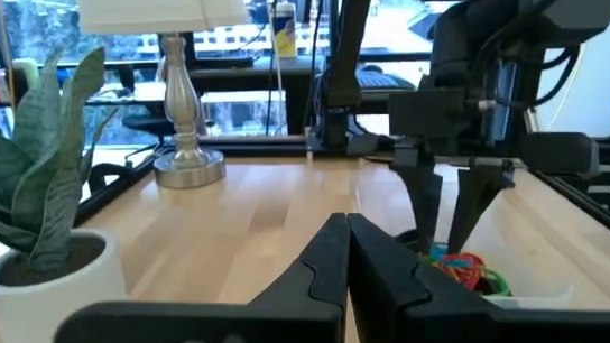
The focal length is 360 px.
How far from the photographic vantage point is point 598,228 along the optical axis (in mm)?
467

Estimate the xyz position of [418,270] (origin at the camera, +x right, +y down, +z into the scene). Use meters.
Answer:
(0.022, 0.019, 0.070)

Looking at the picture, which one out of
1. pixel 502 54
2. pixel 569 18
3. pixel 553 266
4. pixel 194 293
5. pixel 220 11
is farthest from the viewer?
pixel 220 11

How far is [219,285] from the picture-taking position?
1.244 ft

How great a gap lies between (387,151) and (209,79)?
1082mm

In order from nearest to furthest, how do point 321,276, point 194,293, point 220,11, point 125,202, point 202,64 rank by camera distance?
point 321,276 → point 194,293 → point 220,11 → point 125,202 → point 202,64

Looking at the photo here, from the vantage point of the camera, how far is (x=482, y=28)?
0.893 ft

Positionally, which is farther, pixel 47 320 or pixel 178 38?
pixel 178 38

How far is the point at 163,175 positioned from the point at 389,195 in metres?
0.386

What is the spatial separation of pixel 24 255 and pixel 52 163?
0.098 m

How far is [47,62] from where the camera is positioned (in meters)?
0.291

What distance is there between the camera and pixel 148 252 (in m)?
0.440

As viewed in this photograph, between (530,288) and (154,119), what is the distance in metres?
2.826

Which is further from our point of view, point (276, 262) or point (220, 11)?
point (220, 11)

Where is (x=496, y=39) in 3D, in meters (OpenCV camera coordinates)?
(0.137, -0.095, 0.259)

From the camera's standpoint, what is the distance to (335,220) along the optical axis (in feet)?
0.331

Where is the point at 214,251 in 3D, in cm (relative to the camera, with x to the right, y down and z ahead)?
(-10.9, 9.7, 43.9)

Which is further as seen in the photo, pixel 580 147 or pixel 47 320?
pixel 47 320

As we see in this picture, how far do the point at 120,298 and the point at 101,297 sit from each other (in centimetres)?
3.0

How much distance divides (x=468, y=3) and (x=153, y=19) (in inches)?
16.26

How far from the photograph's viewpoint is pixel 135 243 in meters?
0.460

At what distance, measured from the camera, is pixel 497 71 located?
274mm

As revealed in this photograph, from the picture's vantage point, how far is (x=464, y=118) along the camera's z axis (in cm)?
26.3
